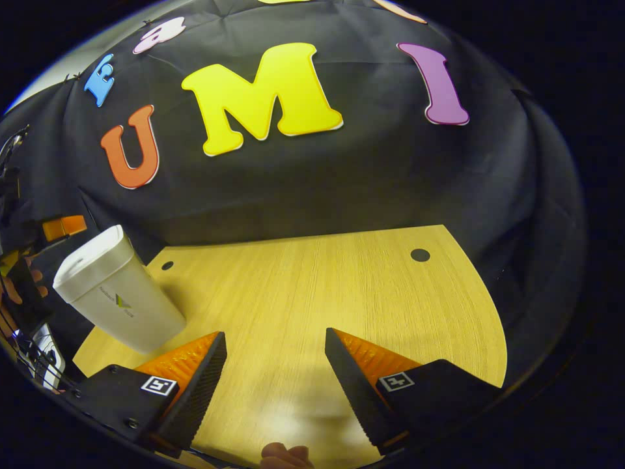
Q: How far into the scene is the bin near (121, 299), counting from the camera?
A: about 0.257 metres
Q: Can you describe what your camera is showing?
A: I see a wood-grain tabletop with a white container on its left side, my open gripper's two black and orange fingers in front, and a dark cloth behind with colourful letters on it.
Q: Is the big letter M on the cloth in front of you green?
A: No, the big letter M is yellow.
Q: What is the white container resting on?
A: It is resting on the wood-grain tabletop.
